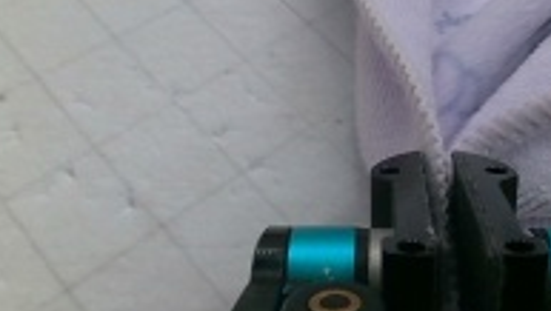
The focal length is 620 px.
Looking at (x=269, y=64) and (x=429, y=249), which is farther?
(x=269, y=64)

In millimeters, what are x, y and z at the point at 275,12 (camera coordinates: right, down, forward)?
(1, -36, 159)

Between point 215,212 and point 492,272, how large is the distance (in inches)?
2.65

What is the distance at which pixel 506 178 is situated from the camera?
9.0 centimetres

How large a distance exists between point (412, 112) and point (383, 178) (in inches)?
0.71

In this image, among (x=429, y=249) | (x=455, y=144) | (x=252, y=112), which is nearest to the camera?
(x=429, y=249)

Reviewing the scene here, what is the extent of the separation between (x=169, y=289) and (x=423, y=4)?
7.8 cm

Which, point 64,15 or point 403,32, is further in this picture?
point 64,15

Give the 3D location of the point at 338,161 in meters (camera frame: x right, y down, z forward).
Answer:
(0.014, 0.001, 0.135)

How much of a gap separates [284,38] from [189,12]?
0.024m

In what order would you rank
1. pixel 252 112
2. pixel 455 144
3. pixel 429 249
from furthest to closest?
pixel 252 112
pixel 455 144
pixel 429 249

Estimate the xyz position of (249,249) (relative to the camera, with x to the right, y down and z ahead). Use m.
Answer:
(-0.005, 0.019, 0.124)

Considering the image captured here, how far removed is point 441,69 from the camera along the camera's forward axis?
5.18 inches

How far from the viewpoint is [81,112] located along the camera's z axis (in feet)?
0.465

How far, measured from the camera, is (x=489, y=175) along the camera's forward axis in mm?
92

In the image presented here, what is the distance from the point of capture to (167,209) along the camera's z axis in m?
0.129

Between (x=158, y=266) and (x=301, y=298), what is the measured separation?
0.056 m

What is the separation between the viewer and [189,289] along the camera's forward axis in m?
0.120

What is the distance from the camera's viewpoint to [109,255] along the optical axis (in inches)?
4.86

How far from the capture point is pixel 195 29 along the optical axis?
0.511 ft

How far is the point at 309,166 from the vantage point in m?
0.134
